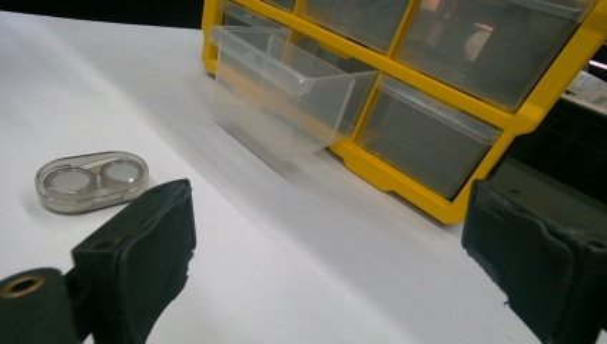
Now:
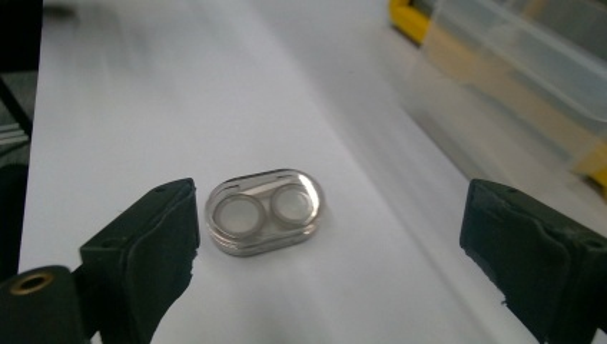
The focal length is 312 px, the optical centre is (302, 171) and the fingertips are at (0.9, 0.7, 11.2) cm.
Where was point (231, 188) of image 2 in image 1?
[63, 164]
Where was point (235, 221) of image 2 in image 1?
[66, 184]
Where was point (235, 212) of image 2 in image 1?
[67, 179]
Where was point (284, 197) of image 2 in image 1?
[112, 169]
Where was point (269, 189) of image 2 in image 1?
[99, 164]
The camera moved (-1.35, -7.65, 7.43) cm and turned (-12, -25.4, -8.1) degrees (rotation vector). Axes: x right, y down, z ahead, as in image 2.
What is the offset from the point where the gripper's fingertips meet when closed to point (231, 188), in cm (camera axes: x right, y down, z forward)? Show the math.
Same point in image 1: (63, 164)
Lens distortion: small
Corrected for the turn = (63, 164) rotated by (12, 25.4, 8.1) degrees = (238, 85)
Disparity in y = 85 − 188 = -103 px
Pixels from centre = 85 − 171 = -86 px
Depth = (focal length × move down − pixels from centre × move ahead) ÷ disparity = (312 × (-7.65) − (-86) × 7.43) ÷ (-103) = (-2386.8 − (-638.98)) ÷ (-103) = -1747.82 ÷ (-103) = 17.0 cm
Right of the camera = (x − centre x) × depth ÷ focal length = (231 − 302) × 17.0 ÷ 312 = -3.9 cm
Down from the camera = (y − centre y) × depth ÷ focal length = (188 − 171) × 17.0 ÷ 312 = 0.9 cm
From the fingertips = (right, down, depth) − fingertips = (-3.9, 0.9, 17.0) − (0.9, 0.7, 11.2) = (-4.8, 0.2, 5.8) cm
Between the fingers? no
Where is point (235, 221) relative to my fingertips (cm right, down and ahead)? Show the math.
Same point in image 1: (66, 184)
Lens distortion: small
Corrected for the turn = (66, 184) rotated by (12, 25.4, 8.1) degrees = (239, 102)
Disparity in y = 102 − 221 = -119 px
Pixels from centre = 102 − 171 = -69 px
Depth = (focal length × move down − pixels from centre × move ahead) ÷ disparity = (312 × (-7.65) − (-69) × 7.43) ÷ (-119) = (-2386.8 − (-512.67)) ÷ (-119) = -1874.13 ÷ (-119) = 15.7 cm
Right of the camera = (x − centre x) × depth ÷ focal length = (235 − 302) × 15.7 ÷ 312 = -3.4 cm
Down from the camera = (y − centre y) × depth ÷ focal length = (221 − 171) × 15.7 ÷ 312 = 2.5 cm
From the fingertips = (right, down, depth) − fingertips = (-3.4, 2.5, 15.7) − (0.9, 0.7, 11.2) = (-4.3, 1.8, 4.5) cm
Between the fingers? no
